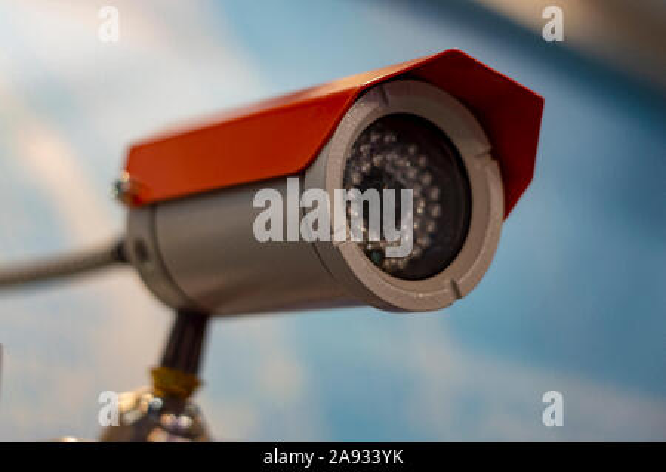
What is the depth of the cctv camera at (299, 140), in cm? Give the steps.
Edges: (130, 148), (537, 156)
Real span ≈ 12.4 cm
Apparent span = √((537 − 130)² + (156 − 148)²) = 407 px
Focal length ≈ 2910 px
Depth = focal length × real span ÷ apparent span = 2910 × 12.4 ÷ 407 = 88.7 cm
